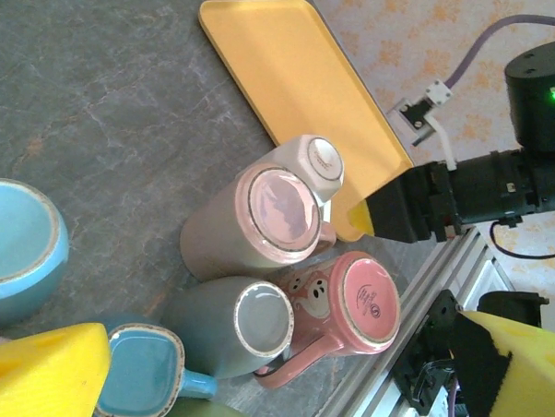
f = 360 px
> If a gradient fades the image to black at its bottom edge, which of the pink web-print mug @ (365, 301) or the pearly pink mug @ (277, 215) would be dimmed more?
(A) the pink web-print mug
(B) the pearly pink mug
(A) the pink web-print mug
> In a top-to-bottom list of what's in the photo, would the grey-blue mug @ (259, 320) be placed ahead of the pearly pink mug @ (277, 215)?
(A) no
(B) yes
(A) no
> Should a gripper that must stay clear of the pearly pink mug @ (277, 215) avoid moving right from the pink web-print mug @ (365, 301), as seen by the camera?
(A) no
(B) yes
(A) no
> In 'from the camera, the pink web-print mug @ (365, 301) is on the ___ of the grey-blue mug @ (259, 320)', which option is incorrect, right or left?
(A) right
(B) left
(B) left
